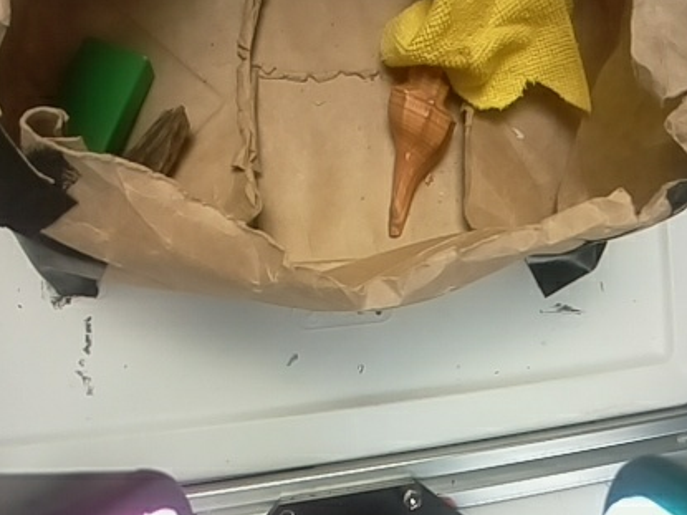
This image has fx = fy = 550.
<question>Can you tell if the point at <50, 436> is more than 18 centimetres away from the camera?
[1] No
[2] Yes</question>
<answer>2</answer>
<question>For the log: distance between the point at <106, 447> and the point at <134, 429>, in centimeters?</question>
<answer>1.6 centimetres</answer>
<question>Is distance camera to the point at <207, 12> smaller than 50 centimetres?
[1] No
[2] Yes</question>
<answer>2</answer>
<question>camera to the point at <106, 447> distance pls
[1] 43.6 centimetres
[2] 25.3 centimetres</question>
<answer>2</answer>
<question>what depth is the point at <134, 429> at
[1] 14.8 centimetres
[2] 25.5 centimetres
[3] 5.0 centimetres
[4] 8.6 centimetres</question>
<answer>2</answer>
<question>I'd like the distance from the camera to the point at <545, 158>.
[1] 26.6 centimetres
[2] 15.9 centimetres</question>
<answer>1</answer>
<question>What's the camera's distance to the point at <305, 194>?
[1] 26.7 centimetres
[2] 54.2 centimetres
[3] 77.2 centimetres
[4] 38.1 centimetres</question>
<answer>1</answer>
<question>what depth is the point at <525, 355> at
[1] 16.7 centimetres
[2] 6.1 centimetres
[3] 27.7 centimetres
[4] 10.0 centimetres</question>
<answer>3</answer>
